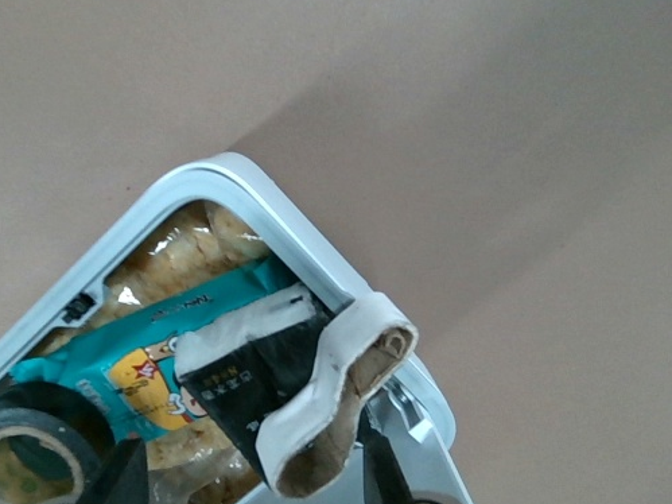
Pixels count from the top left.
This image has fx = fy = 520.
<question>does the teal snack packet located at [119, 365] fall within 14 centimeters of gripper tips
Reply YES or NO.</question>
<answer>YES</answer>
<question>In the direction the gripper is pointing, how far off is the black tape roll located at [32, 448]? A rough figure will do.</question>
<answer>about 3 centimeters</answer>
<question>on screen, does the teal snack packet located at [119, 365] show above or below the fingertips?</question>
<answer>above</answer>
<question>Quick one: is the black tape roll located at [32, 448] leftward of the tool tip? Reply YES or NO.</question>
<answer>YES</answer>
